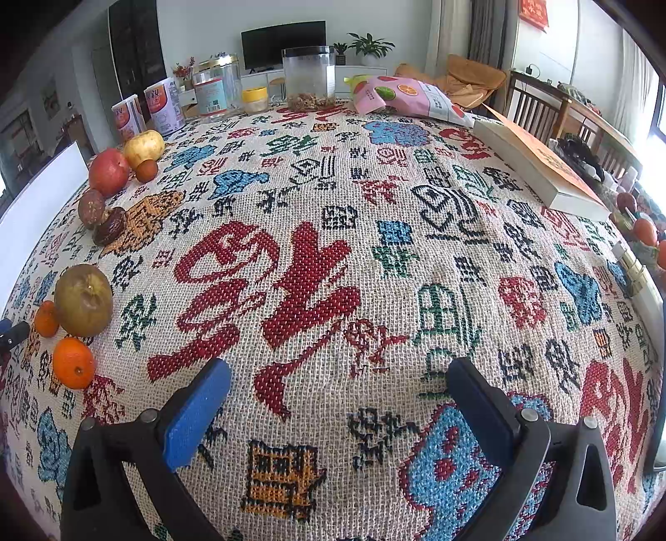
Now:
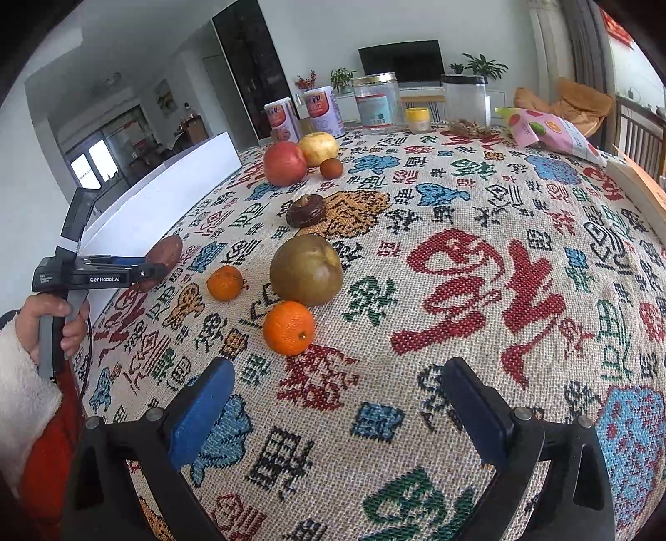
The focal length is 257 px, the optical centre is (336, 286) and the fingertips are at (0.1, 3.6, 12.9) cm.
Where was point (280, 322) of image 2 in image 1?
[58, 360]
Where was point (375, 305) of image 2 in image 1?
[139, 328]
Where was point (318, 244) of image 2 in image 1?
[78, 276]
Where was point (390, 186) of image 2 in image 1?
[191, 181]
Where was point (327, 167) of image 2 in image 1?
[141, 171]
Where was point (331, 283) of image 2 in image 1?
[92, 313]
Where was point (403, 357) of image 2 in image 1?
[154, 385]
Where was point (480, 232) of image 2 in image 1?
[260, 221]
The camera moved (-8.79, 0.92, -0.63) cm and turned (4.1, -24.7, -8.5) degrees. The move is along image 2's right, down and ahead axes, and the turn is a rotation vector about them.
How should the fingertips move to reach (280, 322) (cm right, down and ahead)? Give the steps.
In image 1: (58, 360)
Lens distortion: too large to triangulate
Depth by eye: about 13.8 cm
Right of the camera = (x - centre x) * depth / focal length = (280 - 336) * 13.8 / 257 = -3.0 cm
Down from the camera = (y - centre y) * depth / focal length = (322 - 286) * 13.8 / 257 = 1.9 cm
From the fingertips = (right, down, depth) - fingertips = (-3.0, 1.9, 13.8) - (0.1, 3.6, 12.9) = (-3.1, -1.7, 0.9) cm
Between the fingers? maybe
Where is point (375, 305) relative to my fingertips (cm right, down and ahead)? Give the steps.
In image 1: (139, 328)
Lens distortion: too large to triangulate
Depth by eye: about 16.7 cm
Right of the camera = (x - centre x) * depth / focal length = (375 - 336) * 16.7 / 257 = 2.5 cm
Down from the camera = (y - centre y) * depth / focal length = (305 - 286) * 16.7 / 257 = 1.2 cm
From the fingertips = (right, down, depth) - fingertips = (2.5, 1.2, 16.7) - (0.1, 3.6, 12.9) = (2.4, -2.4, 3.8) cm
Between the fingers? no
